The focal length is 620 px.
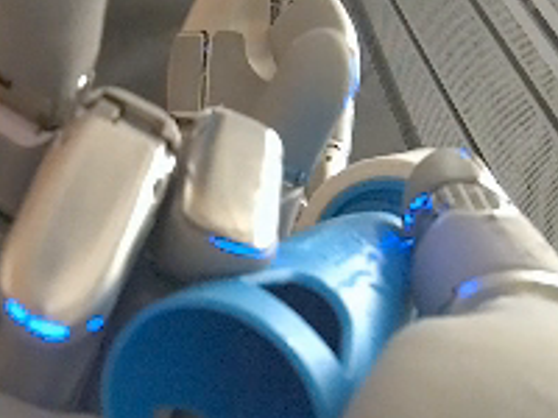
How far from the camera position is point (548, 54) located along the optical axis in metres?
1.381

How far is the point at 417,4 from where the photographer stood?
1.622m

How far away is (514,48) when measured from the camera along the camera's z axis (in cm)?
143.1

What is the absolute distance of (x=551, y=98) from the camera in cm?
136.5

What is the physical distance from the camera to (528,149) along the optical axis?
136.3cm

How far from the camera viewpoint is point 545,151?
1341 millimetres

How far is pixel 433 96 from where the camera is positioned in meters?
1.547

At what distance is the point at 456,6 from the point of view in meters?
1.541
